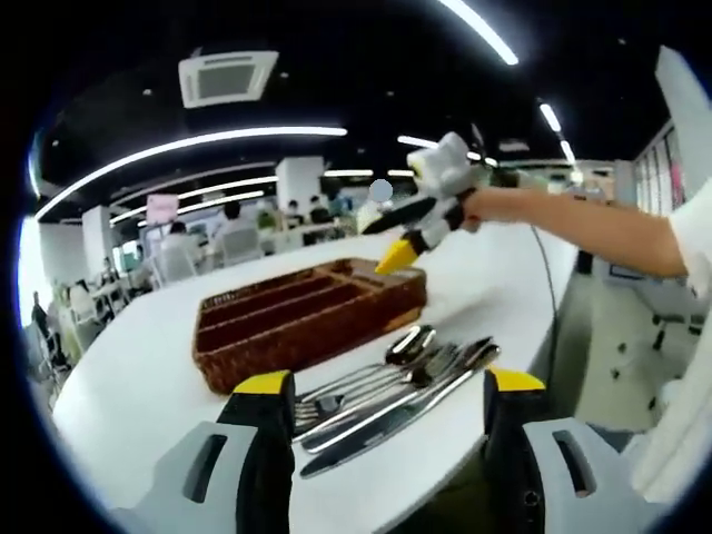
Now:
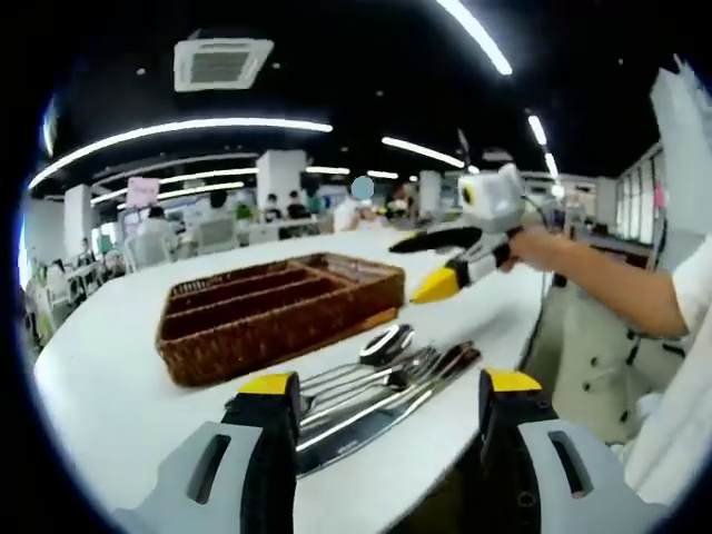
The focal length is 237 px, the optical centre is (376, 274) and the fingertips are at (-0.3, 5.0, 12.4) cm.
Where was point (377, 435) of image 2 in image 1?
[400, 429]
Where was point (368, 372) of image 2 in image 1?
[393, 371]
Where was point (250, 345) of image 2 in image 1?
[283, 352]
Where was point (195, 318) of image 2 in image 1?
[228, 330]
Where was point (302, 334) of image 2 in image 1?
[330, 339]
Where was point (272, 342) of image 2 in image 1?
[302, 347]
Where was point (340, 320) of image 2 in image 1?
[366, 324]
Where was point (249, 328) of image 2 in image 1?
[281, 337]
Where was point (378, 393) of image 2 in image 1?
[402, 390]
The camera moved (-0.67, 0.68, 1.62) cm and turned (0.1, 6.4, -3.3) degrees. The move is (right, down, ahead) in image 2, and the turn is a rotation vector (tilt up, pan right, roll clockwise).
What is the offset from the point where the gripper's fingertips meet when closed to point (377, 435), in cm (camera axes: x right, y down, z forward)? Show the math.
Same point in image 1: (400, 429)
Lens distortion: too large to triangulate
Depth ~ 14.0 cm
Right of the camera ~ 0.1 cm
Down from the camera ~ 11.4 cm
Offset = (right, down, depth) - fingertips = (0.1, 11.4, 14.0) - (-0.3, 5.0, 12.4) = (0.4, 6.4, 1.6) cm
If I closed now, would that point be between the fingertips? no
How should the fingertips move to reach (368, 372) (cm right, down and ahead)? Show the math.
Same point in image 1: (393, 371)
Lens distortion: small
With the camera's turn undone = (393, 371) rotated by (-0.1, -6.4, 3.3) degrees = (361, 371)
Disparity in x = 361 - 368 = -7 px, too small to triangulate
Depth ~ 21.4 cm
Right of the camera ~ -0.8 cm
Down from the camera ~ 9.4 cm
Offset = (right, down, depth) - fingertips = (-0.8, 9.4, 21.4) - (-0.3, 5.0, 12.4) = (-0.5, 4.4, 9.0) cm
If I closed now, would that point be between the fingertips? no
